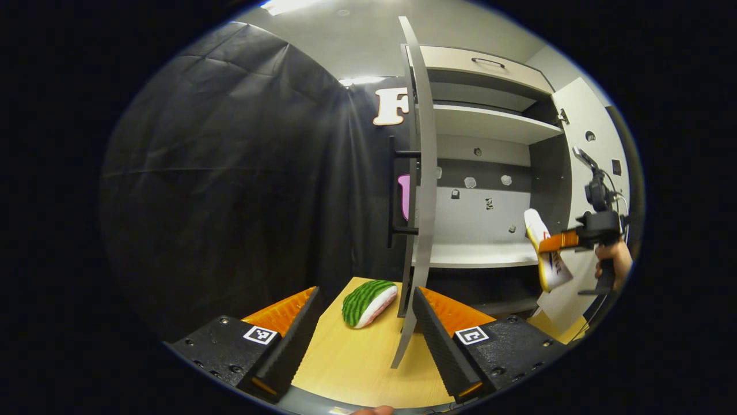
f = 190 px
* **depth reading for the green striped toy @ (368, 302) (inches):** 25.3
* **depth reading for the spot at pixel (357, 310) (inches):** 24.9
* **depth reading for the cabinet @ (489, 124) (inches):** 15.3
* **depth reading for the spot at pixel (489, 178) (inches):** 22.4
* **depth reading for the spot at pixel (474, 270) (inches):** 24.4
